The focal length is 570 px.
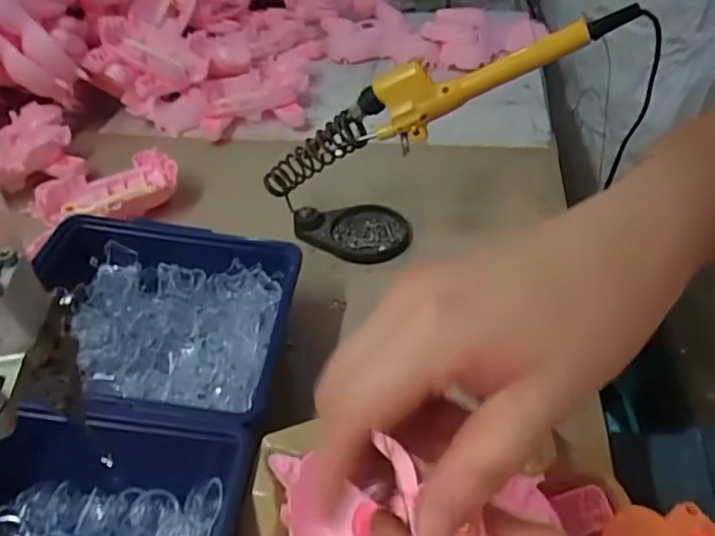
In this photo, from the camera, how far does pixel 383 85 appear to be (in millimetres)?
399

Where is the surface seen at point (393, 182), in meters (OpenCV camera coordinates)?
(0.031, -0.075, 0.502)

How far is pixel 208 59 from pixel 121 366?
40.7cm

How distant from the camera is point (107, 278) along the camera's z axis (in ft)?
1.254

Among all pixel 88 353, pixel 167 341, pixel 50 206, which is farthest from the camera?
pixel 50 206

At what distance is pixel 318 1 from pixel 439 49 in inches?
7.06

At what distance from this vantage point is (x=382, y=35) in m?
0.723

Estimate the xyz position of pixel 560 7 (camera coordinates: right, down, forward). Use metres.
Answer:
(0.336, -0.432, 0.949)

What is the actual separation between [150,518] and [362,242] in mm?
253

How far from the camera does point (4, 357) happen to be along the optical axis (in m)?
0.167

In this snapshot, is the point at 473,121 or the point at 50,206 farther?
the point at 473,121

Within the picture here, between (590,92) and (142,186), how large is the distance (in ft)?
2.025

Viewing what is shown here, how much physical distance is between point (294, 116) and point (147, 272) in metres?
0.285

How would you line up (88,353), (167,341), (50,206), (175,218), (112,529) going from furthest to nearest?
(175,218), (50,206), (167,341), (88,353), (112,529)

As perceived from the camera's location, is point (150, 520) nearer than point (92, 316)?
Yes

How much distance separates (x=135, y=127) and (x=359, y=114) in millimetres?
334

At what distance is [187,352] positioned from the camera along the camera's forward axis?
38.0cm

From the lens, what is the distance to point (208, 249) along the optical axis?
1.289 ft

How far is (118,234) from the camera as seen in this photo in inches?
15.43

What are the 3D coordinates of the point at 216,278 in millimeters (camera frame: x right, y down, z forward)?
(-97, 7, 397)

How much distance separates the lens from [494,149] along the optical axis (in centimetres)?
55.1

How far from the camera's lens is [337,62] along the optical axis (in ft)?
2.429

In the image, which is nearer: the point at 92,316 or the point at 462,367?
the point at 462,367
